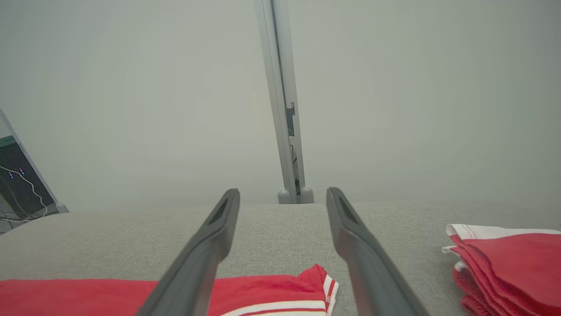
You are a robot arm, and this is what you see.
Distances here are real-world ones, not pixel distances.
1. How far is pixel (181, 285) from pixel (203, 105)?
About 0.618 m apart.
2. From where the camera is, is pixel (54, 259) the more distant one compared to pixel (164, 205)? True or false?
false
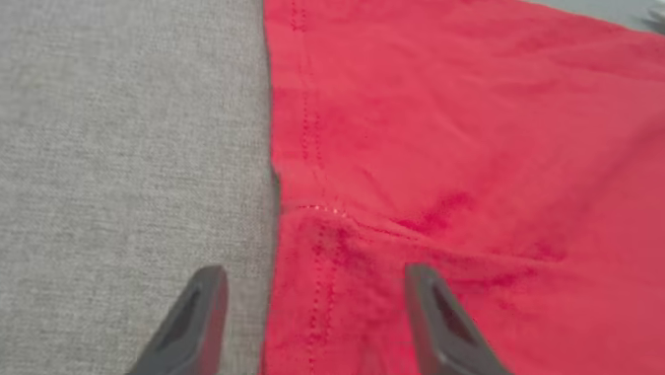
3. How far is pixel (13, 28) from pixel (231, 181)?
About 0.103 m apart.
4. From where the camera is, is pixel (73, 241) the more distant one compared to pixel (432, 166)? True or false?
false
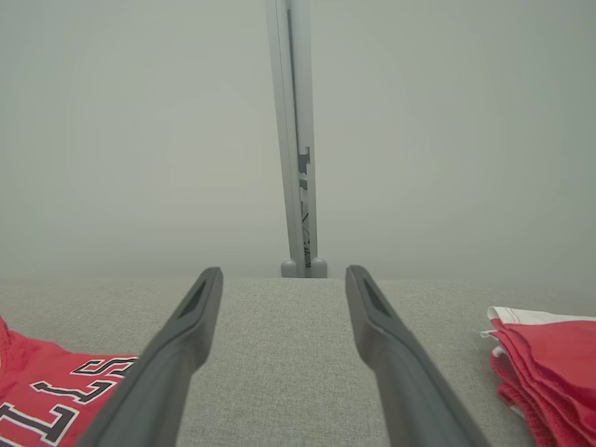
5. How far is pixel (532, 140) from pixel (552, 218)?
About 0.167 m apart.
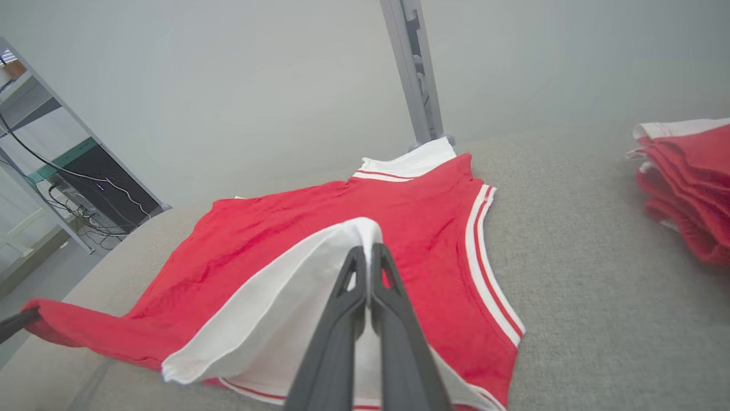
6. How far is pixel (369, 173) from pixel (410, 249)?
About 0.154 m apart.
